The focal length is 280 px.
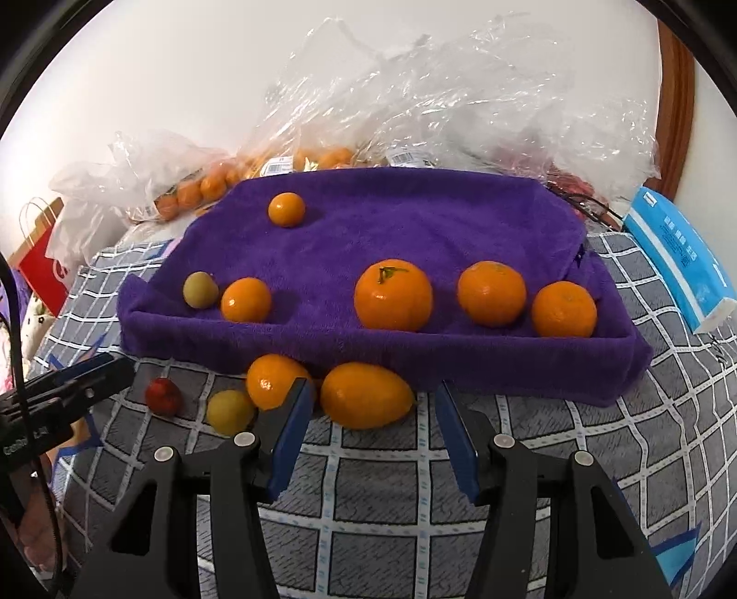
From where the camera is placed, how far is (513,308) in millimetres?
144

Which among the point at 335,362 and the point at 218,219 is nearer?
the point at 335,362

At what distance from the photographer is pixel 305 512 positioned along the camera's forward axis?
0.338ft

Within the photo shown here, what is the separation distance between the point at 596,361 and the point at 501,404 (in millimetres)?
56

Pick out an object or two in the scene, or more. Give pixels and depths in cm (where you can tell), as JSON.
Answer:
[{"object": "oval kumquat", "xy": [366, 395], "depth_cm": 11.7}, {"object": "blue packet", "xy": [682, 258]}, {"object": "checked cloth", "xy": [369, 498], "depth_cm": 10.7}, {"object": "purple towel", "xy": [415, 221], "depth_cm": 24.2}]

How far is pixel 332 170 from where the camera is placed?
0.262 metres

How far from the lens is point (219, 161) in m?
0.349

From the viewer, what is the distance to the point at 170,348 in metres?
0.152

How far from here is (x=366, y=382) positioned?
0.119m

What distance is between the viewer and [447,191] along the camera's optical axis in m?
0.254

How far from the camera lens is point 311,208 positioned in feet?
0.879

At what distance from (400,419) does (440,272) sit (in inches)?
4.24

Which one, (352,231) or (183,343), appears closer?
(183,343)

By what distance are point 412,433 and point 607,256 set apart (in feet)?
0.812

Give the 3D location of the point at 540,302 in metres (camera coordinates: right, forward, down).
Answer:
(0.094, 0.141, -0.007)

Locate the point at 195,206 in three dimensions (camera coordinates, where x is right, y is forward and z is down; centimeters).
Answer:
(-26.4, 33.7, -15.8)

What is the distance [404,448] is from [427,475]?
0.058 ft

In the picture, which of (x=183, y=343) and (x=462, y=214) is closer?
(x=183, y=343)
